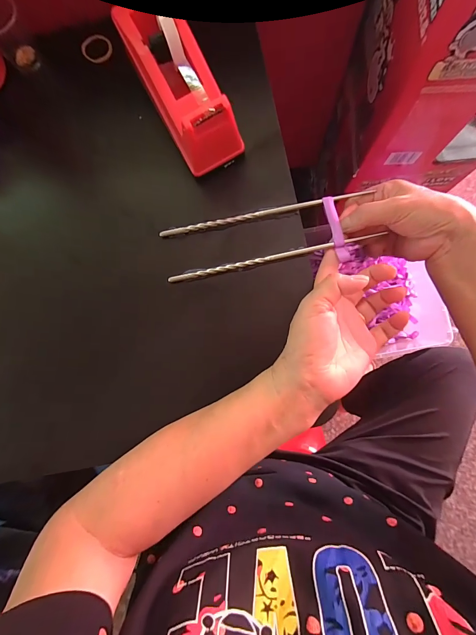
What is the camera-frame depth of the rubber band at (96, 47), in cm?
35.5
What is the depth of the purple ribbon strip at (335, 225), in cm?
30.3
